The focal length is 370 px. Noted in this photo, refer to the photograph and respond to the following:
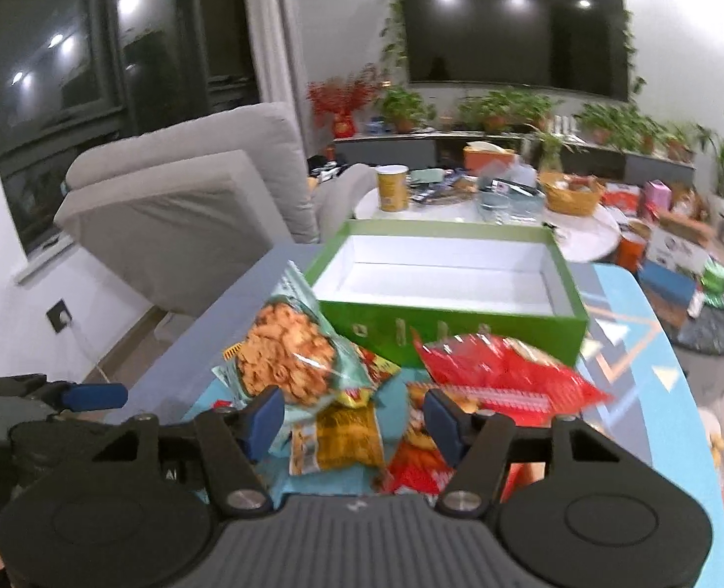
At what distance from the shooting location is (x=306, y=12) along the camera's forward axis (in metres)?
2.062

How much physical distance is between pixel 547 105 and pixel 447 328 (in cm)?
238.4

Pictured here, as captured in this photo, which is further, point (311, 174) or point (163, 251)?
point (311, 174)

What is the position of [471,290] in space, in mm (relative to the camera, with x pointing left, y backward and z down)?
(-137, -448, -5)

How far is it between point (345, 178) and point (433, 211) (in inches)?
10.37

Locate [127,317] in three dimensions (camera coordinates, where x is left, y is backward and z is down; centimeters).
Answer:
(92.0, -122.8, 8.5)

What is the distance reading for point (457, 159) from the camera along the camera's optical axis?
230.0 cm

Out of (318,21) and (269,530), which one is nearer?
(269,530)

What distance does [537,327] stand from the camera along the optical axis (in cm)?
28.1

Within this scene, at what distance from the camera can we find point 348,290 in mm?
477

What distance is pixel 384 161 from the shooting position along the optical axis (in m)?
2.381

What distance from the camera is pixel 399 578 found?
0.123 feet

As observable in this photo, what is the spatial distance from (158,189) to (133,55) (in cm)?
129.3

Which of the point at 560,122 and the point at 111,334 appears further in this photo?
the point at 560,122

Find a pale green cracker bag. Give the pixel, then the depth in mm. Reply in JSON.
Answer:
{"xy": [291, 363], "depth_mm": 217}

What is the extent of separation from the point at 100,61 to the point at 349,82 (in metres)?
1.743

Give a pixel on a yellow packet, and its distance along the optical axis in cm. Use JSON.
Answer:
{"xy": [341, 437], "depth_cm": 26.4}

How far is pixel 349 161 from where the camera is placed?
243.3 centimetres

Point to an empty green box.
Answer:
(449, 331)

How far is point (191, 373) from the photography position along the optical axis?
0.364 metres
